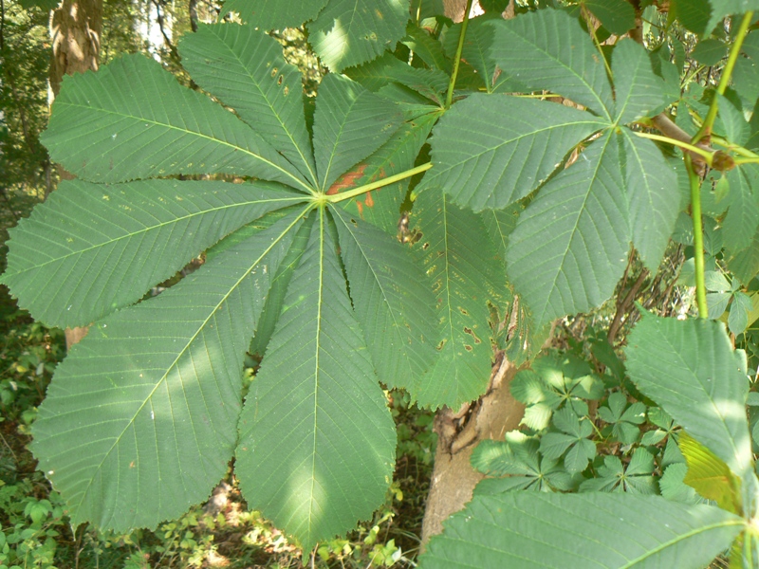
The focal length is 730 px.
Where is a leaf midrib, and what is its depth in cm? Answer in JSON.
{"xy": [188, 346], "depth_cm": 42.2}
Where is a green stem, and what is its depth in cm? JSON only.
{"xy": [696, 235], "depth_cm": 38.3}
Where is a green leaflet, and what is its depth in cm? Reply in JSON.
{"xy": [316, 409], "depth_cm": 42.3}
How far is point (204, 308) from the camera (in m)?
0.429
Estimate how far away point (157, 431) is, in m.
0.416
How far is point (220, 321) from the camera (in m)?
0.432
